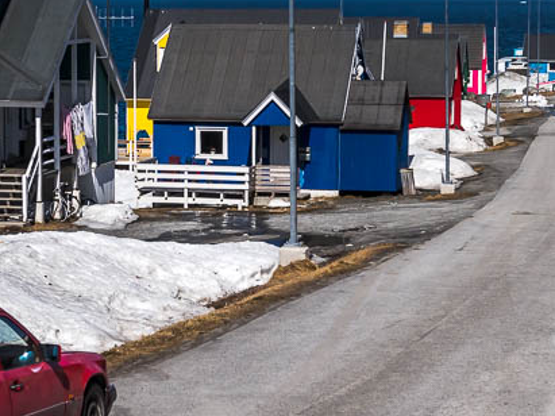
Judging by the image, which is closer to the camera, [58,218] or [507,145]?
[58,218]

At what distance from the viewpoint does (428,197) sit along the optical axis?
148 ft

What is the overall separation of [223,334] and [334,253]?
39.2 ft

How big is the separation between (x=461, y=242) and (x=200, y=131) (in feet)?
58.2

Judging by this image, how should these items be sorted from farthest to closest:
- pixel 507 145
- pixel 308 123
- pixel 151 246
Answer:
pixel 507 145, pixel 308 123, pixel 151 246

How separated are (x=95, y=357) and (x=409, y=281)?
12.0 meters

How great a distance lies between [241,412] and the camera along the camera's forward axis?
15147 mm

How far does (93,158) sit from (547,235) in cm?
1648

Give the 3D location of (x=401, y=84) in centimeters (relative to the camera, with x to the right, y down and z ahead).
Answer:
(412, -413, 4817)

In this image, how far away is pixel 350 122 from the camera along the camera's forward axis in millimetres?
46356

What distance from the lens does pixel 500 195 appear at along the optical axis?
43.4m

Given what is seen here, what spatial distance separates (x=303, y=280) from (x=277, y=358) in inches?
297

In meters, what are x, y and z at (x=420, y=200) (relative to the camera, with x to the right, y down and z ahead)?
(4.33, -0.23, 43.92)

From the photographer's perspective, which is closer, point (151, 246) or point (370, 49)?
point (151, 246)

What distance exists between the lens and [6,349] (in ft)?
40.1

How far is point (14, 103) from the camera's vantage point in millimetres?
38904

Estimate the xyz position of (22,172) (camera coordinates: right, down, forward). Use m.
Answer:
(-7.24, -1.02, 40.10)

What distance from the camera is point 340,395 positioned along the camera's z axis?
1599 cm

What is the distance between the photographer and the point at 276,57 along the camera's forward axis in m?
48.7

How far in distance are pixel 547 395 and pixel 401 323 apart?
15.6 feet

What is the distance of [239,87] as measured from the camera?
47.9 m

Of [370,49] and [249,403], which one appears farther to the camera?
[370,49]

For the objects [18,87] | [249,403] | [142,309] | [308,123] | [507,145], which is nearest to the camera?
[249,403]
